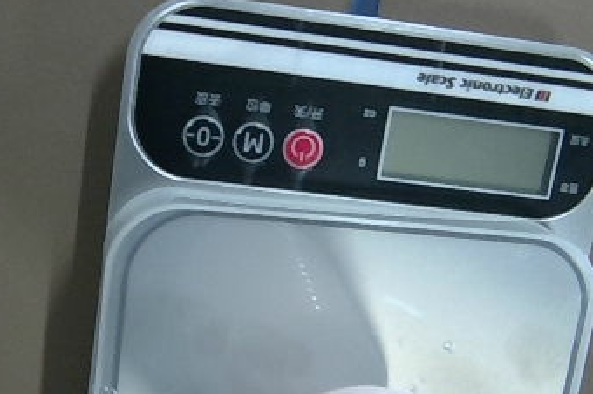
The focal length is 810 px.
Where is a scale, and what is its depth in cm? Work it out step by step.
Pixel: (356, 201)
Edge pixels: (100, 308), (583, 366)
Size in pixels = √((583 - 100)² + (366 - 308)²) = 486 px
Physical size ≈ 14.3 cm
Depth = focal length × physical size / size in pixels = 810 × 14.3 / 486 = 23.8 cm
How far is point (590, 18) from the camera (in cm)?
25.4
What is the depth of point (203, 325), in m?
0.226
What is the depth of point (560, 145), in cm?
24.2
